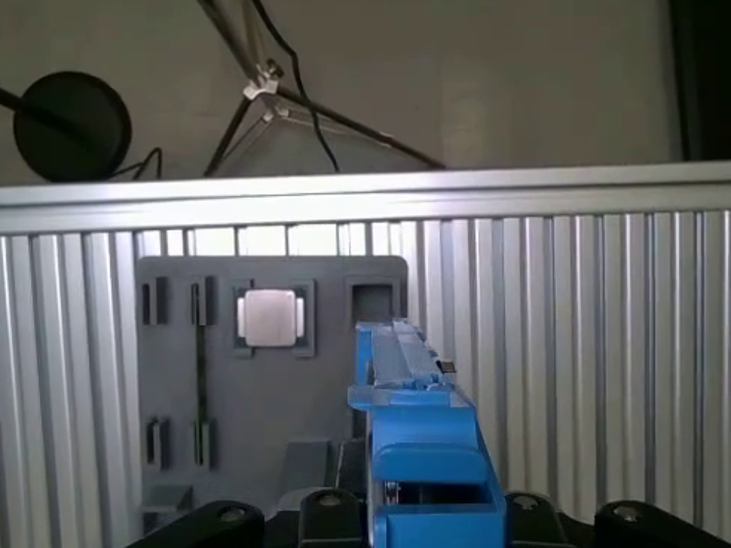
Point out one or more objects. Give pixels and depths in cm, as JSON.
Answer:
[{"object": "disk", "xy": [422, 434], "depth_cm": 11.8}]

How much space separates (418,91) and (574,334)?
0.917 meters

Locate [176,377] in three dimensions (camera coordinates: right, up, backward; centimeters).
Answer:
(-14.5, -8.0, -44.5)

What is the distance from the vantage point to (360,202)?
455 millimetres

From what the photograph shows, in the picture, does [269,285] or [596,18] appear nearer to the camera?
[269,285]

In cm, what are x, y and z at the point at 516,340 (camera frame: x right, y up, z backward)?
(11.8, -5.2, -46.1)

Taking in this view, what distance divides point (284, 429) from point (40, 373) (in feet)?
0.643

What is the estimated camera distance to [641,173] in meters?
0.460

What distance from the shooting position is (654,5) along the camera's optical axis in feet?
4.216

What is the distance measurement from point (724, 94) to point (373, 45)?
723mm

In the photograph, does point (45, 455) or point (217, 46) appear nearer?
point (45, 455)

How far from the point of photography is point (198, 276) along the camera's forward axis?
1.443 ft

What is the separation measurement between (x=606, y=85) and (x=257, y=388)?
114.2cm

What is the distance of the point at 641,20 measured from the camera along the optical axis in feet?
4.212

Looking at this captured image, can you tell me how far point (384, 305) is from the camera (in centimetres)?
44.7

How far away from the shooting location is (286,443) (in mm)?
451

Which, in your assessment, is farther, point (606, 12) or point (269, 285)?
point (606, 12)

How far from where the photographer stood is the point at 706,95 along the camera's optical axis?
1.197 metres
